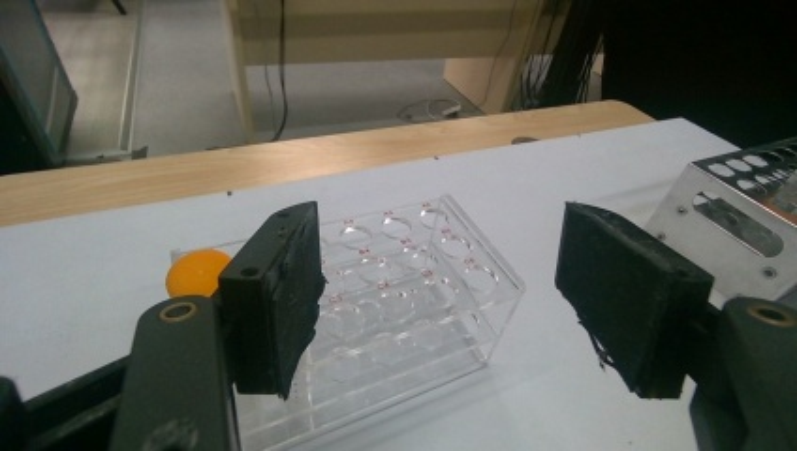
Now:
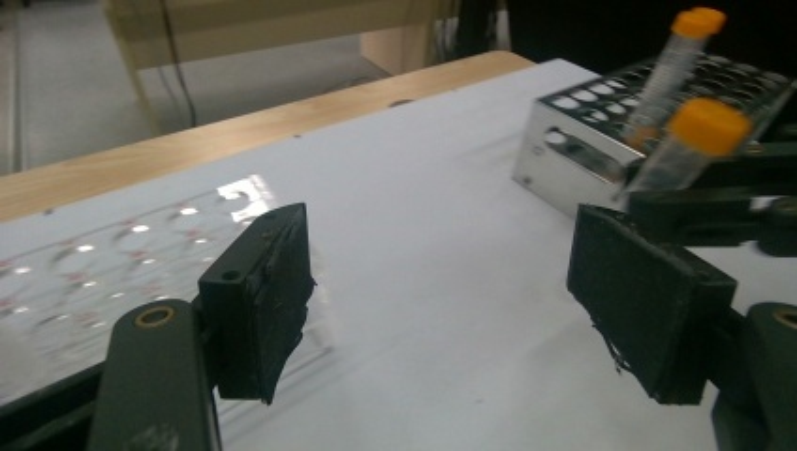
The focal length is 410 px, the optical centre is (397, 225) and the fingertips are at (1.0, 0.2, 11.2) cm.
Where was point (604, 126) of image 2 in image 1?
[763, 199]
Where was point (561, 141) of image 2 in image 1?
[700, 204]
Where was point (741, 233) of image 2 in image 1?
out of view
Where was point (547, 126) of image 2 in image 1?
[698, 189]
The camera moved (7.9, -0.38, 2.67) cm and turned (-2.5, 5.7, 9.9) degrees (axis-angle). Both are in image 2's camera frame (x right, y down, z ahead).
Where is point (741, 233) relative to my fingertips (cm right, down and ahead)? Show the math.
Match in image 1: out of view, so can't triangulate
Depth by eye ≈ 14.5 cm
Right of the camera = (x - centre x) * depth / focal length = (741 - 397) * 14.5 / 410 = 12.2 cm
Down from the camera = (y - centre y) * depth / focal length = (233 - 225) * 14.5 / 410 = 0.3 cm
Offset = (right, down, depth) - fingertips = (12.2, 0.3, 14.5) - (1.0, 0.2, 11.2) = (11.2, 0.1, 3.3) cm
Between the fingers? no
